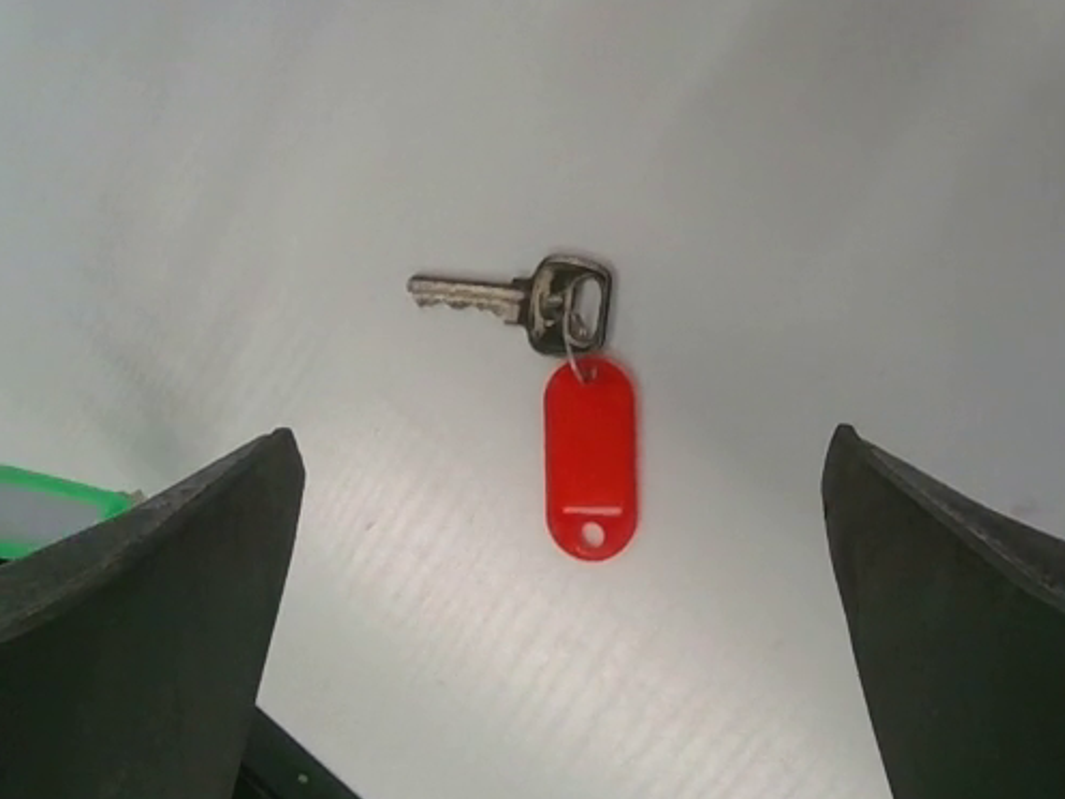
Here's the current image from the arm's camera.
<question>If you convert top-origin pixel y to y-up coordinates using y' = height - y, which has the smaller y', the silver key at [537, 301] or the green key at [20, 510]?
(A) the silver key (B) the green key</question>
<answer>(B)</answer>
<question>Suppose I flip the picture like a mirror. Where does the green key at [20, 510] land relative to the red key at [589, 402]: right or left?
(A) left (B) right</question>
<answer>(B)</answer>
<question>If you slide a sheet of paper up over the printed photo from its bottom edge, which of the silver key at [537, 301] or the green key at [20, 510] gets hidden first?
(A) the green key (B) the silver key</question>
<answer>(A)</answer>
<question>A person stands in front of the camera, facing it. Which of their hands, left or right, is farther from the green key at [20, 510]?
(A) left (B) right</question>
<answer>(A)</answer>
